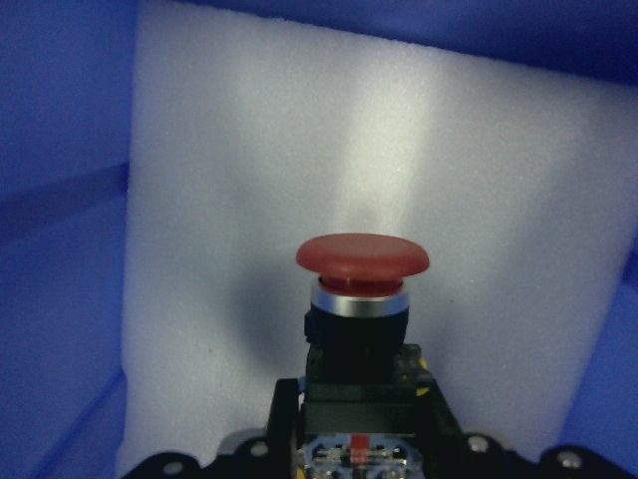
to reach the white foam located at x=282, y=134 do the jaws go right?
no
